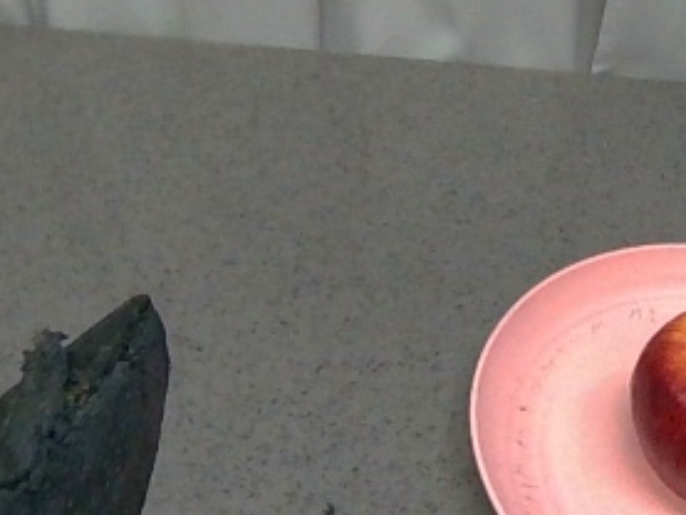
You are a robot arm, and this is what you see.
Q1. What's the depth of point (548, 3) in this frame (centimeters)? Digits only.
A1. 67.3

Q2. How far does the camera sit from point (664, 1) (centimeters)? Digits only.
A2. 65.0

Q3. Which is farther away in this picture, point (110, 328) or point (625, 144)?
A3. point (625, 144)

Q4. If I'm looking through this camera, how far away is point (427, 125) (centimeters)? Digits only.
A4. 65.4

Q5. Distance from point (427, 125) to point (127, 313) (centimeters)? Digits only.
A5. 56.8

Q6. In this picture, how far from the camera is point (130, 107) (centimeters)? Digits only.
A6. 68.3

